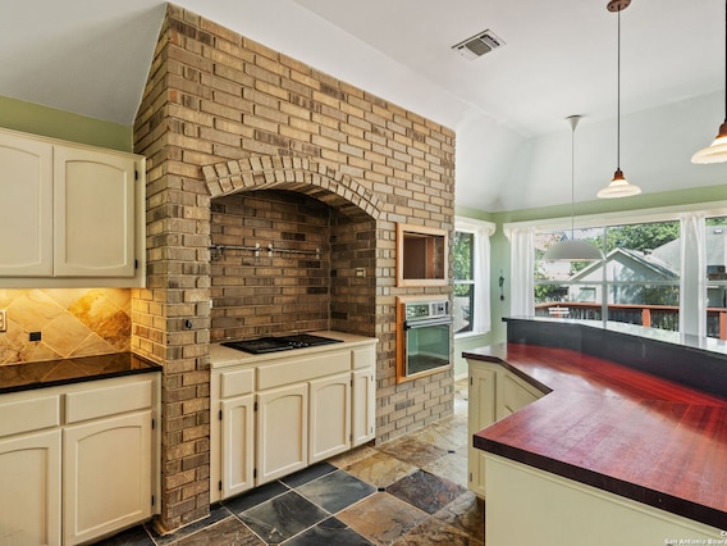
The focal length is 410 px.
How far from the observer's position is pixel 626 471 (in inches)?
43.5

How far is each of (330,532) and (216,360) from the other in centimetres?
117

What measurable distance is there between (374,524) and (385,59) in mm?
3226

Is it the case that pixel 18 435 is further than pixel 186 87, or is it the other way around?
pixel 186 87

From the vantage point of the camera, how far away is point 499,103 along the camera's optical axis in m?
4.02

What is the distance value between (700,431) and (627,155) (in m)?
4.17

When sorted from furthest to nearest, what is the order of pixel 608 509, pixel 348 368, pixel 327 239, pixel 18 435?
pixel 327 239 > pixel 348 368 > pixel 18 435 > pixel 608 509

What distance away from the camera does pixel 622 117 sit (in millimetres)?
4330

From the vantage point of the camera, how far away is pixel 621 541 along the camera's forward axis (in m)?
1.08

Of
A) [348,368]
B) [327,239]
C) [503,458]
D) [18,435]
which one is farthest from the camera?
[327,239]

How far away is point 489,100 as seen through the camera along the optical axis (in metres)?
3.95

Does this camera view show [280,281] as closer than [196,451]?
No

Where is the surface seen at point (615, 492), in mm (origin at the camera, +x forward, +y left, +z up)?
(1067, -662, -578)

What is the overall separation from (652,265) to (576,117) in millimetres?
2099

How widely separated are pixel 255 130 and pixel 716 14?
3077 millimetres

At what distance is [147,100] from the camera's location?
2.56m

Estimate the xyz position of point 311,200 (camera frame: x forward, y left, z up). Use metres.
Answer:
(3.70, 0.47, 0.66)

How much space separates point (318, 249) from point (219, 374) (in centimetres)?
161

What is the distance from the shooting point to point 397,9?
2599 millimetres

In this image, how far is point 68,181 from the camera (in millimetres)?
2269

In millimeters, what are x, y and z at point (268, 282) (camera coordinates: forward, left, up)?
(3407, 798, -80)

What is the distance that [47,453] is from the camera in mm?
2007

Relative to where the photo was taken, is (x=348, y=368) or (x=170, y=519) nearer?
(x=170, y=519)
